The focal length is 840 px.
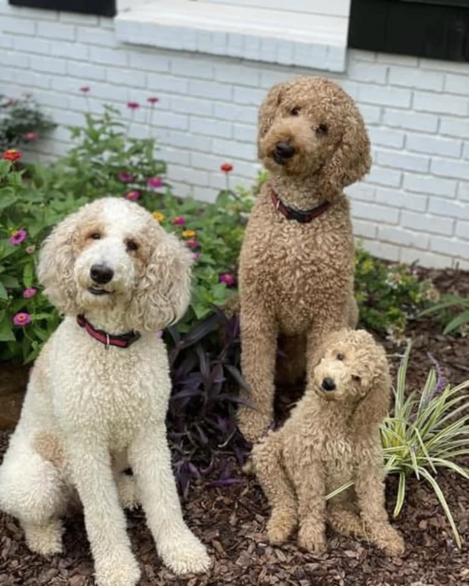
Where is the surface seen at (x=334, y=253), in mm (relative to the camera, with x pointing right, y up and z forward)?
(370, 146, 3090)

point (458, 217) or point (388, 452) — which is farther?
point (458, 217)

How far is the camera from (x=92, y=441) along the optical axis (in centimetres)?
264

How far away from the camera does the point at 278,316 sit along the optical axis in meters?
3.26

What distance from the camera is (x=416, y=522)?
302 cm

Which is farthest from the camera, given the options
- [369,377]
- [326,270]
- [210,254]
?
[210,254]

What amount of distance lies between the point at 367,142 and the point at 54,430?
58.8 inches

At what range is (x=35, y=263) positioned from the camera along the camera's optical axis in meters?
3.34

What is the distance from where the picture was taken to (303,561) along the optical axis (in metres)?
2.82

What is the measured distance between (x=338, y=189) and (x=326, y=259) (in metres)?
0.26

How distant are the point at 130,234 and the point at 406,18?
2453 millimetres

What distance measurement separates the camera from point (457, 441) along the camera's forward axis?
3.20 meters

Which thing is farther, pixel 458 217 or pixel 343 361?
pixel 458 217

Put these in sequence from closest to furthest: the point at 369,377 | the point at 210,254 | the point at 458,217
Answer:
the point at 369,377 → the point at 210,254 → the point at 458,217

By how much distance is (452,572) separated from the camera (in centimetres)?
281

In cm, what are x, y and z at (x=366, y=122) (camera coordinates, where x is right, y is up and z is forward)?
(72, 94, 459)

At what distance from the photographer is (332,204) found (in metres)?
3.14

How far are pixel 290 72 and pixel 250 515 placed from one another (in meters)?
2.64

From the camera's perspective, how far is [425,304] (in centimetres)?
434

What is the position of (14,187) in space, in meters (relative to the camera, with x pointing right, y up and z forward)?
(-0.95, 0.46, 3.60)

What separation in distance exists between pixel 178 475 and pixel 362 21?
2568 mm

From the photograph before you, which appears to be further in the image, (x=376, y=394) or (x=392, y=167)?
(x=392, y=167)

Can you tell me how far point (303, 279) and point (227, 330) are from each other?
48cm
